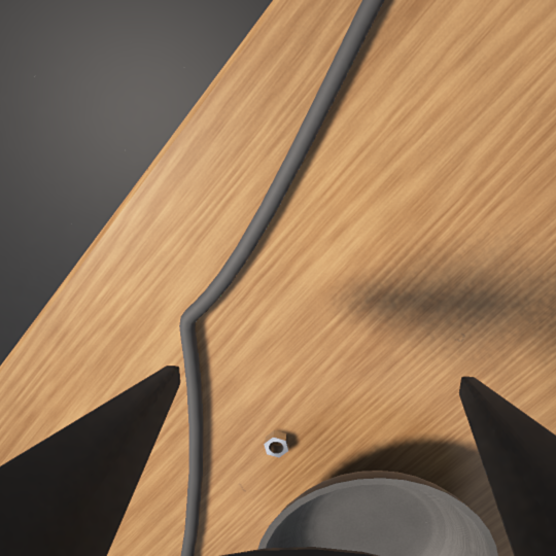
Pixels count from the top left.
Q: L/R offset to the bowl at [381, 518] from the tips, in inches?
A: 1.1 inches right.
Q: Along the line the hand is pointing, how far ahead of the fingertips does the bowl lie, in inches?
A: About 2.1 inches.
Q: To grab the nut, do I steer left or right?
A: Left.
